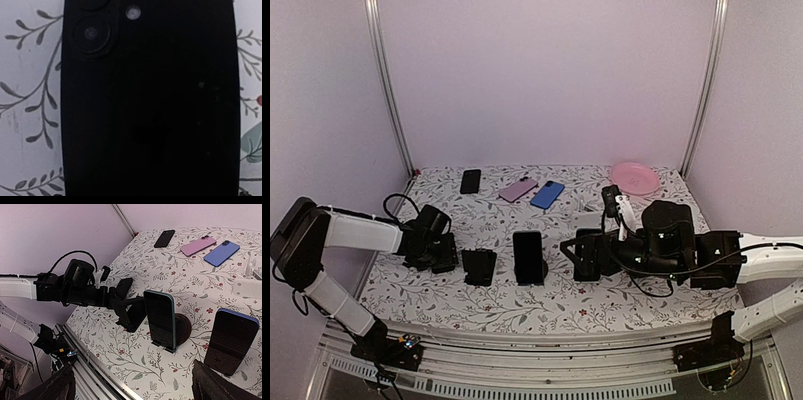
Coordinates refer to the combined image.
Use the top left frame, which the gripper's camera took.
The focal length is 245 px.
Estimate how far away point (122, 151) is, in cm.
9.1
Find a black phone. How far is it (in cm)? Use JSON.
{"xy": [150, 125], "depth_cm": 9.2}
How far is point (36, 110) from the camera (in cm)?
9.9
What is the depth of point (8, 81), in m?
0.098
